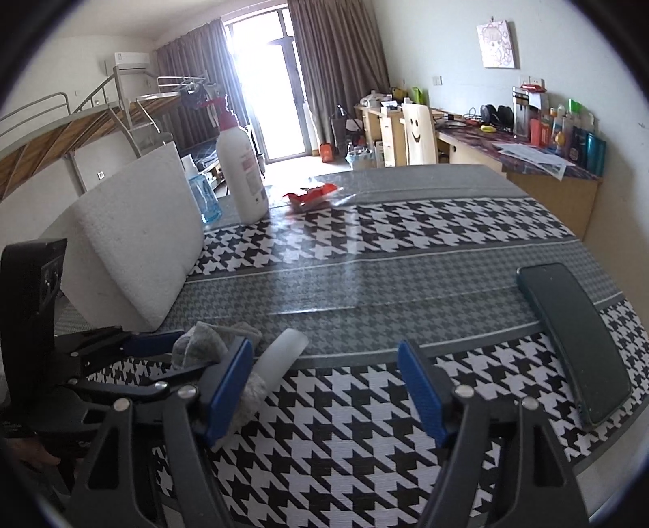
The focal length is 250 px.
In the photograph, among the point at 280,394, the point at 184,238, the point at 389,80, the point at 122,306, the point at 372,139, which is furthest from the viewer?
the point at 389,80

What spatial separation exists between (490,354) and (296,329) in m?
0.152

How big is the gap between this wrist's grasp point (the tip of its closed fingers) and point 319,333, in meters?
0.061

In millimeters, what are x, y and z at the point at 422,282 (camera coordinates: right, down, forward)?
(86, 5, 210)

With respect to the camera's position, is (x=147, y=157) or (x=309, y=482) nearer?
(x=309, y=482)

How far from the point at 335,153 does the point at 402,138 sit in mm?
1863

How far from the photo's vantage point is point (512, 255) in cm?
21.2

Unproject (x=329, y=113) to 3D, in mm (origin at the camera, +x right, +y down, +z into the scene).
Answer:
(59, -2305, 2984)

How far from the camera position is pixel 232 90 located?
2.666m

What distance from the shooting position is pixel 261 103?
9.831ft

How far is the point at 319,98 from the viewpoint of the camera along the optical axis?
2856mm

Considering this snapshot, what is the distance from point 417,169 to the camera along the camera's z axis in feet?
1.414

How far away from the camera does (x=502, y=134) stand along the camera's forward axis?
711 millimetres

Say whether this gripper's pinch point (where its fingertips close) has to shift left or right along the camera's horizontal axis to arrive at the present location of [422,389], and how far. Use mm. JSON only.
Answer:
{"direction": "right", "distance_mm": 34}

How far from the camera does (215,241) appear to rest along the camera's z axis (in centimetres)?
34.2

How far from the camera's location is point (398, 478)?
10.0cm

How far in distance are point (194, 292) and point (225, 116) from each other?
238mm

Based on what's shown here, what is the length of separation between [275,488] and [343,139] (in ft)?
11.045

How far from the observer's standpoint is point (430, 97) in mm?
1686

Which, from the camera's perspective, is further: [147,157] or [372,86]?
[372,86]

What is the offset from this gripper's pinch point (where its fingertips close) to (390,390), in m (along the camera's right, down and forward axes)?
(0.041, 0.036, 0.015)

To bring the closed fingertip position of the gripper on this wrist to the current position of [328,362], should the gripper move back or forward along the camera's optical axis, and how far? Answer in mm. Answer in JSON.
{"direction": "forward", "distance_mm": 39}

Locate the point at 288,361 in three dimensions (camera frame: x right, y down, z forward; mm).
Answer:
(-26, 60, 169)

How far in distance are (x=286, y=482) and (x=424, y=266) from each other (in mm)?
211

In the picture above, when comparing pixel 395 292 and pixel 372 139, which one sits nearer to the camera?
pixel 395 292

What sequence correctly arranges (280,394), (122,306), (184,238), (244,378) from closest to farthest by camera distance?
(244,378), (280,394), (122,306), (184,238)

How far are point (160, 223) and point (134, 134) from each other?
200.8 centimetres
